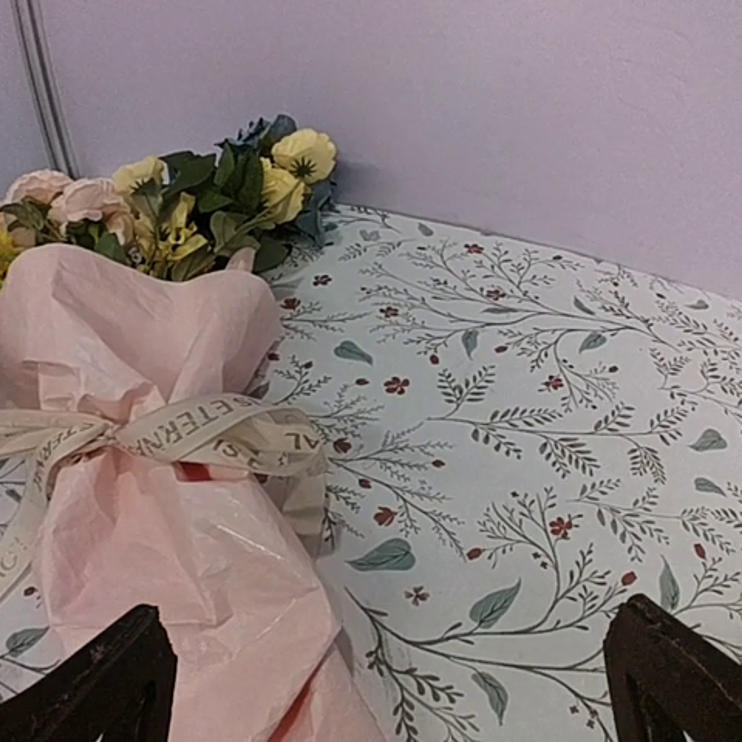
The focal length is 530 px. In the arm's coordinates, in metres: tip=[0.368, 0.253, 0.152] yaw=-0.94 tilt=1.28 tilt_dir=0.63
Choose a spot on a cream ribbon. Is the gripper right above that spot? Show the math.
Cream ribbon: pixel (234, 433)
Where the gripper would land: (396, 738)
Error right in the picture ≈ -0.069 m
Error up in the picture ≈ 0.117 m
Picture right, in the arm's axes = (cos(yaw), sin(yaw)) = (cos(-0.94), sin(-0.94)) = (0.590, -0.808)
Picture up, in the arm's axes = (-sin(yaw), cos(yaw)) = (0.808, 0.590)
Move = error right × picture right + error up × picture up = -0.069 × (0.590, -0.808) + 0.117 × (0.808, 0.590) = (0.054, 0.125) m
Goal = tip + move = (0.368, 0.253) + (0.054, 0.125) = (0.422, 0.378) m
Length of the move = √(0.054² + 0.125²) = 0.136 m
Lined up (within 0.02 m)? 0.136 ≥ 0.02, so no
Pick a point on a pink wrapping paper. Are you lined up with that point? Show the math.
Pink wrapping paper: pixel (87, 336)
Where the gripper would land: (396, 738)
Error right in the picture ≈ -0.160 m
Error up in the picture ≈ 0.166 m
Picture right, in the arm's axes = (cos(yaw), sin(yaw)) = (cos(-0.94), sin(-0.94)) = (0.590, -0.808)
Picture up, in the arm's axes = (-sin(yaw), cos(yaw)) = (0.808, 0.590)
Move = error right × picture right + error up × picture up = -0.160 × (0.590, -0.808) + 0.166 × (0.808, 0.590) = (0.040, 0.227) m
Goal = tip + move = (0.368, 0.253) + (0.040, 0.227) = (0.408, 0.480) m
Length of the move = √(0.040² + 0.227²) = 0.230 m
Lined up (within 0.02 m)? 0.230 ≥ 0.02, so no
